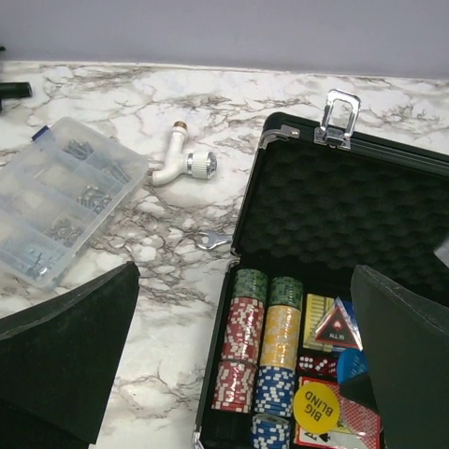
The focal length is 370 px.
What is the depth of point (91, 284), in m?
0.119
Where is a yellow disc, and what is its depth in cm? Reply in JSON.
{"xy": [316, 407], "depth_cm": 38.1}
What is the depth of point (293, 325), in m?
0.409
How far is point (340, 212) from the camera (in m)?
0.358
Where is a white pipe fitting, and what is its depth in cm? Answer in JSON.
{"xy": [199, 164], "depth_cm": 50.2}
